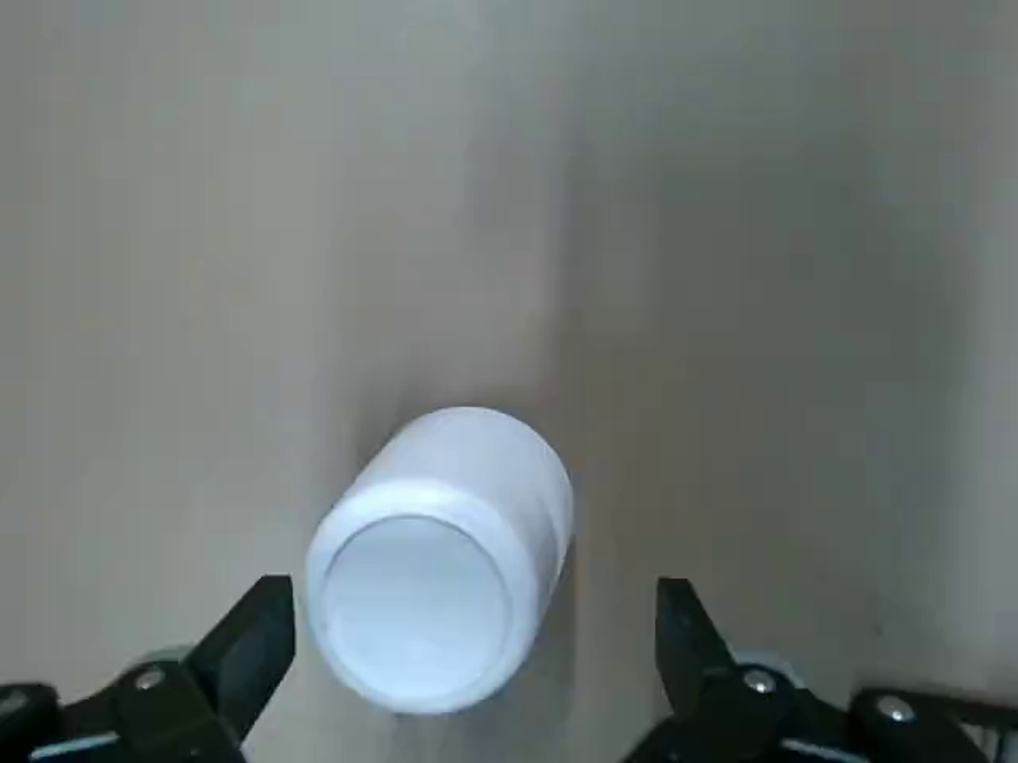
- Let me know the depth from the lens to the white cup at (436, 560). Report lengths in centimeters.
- about 13.5 cm
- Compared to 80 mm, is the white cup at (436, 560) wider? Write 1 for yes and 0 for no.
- 0
